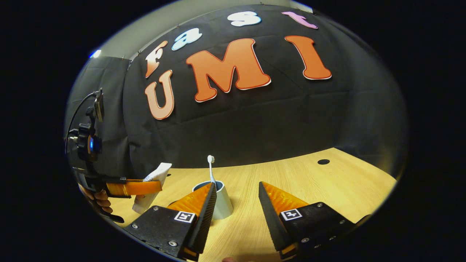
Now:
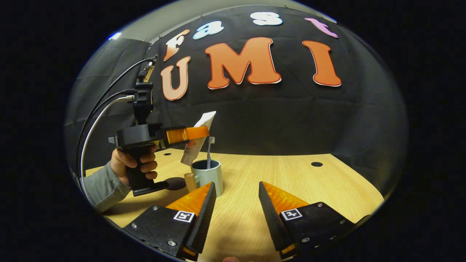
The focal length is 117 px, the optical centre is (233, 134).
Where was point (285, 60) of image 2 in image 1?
[271, 60]
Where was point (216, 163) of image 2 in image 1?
[220, 185]
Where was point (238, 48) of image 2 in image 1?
[220, 54]
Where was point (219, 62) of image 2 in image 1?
[203, 71]
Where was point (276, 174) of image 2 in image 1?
[284, 181]
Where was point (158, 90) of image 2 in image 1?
[145, 110]
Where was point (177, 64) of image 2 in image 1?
[160, 79]
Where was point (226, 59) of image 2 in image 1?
[210, 68]
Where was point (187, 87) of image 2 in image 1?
[174, 103]
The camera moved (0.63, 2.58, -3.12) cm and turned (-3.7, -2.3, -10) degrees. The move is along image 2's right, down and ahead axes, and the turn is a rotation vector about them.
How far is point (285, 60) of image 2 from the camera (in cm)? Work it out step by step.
Same point in image 1: (271, 60)
Lens distortion: too large to triangulate
Depth ≈ 39.8 cm
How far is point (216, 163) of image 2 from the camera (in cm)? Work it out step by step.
Same point in image 1: (220, 185)
Lens distortion: too large to triangulate
Depth ≈ 30.2 cm
